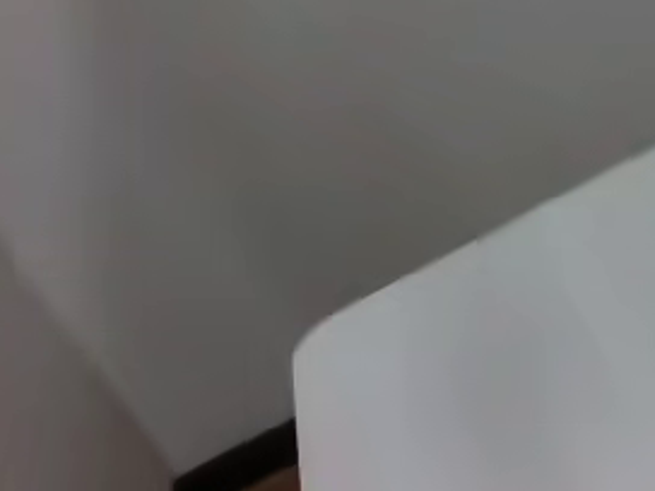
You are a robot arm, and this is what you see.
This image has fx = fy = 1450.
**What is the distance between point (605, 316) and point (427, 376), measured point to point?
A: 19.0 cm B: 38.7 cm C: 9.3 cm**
C: 9.3 cm

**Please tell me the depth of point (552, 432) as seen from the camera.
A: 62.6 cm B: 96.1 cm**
A: 62.6 cm

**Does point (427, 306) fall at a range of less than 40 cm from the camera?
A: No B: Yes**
A: No

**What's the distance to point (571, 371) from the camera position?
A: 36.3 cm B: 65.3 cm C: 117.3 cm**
B: 65.3 cm

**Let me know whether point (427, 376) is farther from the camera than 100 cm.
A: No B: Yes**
A: No

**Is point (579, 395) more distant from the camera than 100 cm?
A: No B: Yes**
A: No

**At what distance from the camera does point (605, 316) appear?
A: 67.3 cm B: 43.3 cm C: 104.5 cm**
A: 67.3 cm

